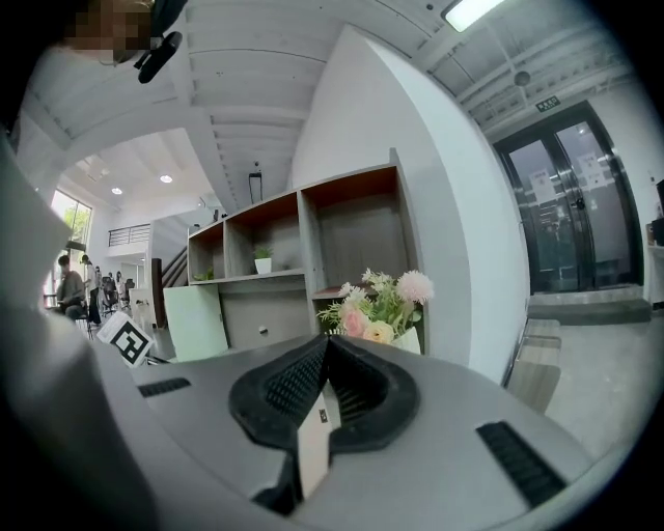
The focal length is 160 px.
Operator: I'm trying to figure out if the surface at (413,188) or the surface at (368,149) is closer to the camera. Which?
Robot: Measured from the camera, the closer of the surface at (413,188) and the surface at (368,149) is the surface at (413,188).
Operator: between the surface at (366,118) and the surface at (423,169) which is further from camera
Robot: From the camera's viewpoint, the farther of the surface at (366,118) and the surface at (423,169) is the surface at (366,118).
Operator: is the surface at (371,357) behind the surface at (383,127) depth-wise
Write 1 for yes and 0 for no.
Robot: 0
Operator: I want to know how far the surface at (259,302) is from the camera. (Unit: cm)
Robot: The estimated depth of the surface at (259,302) from the camera is 57.5cm.
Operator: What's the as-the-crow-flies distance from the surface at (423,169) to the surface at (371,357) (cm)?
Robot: The distance separating the surface at (423,169) and the surface at (371,357) is roughly 48.9cm.
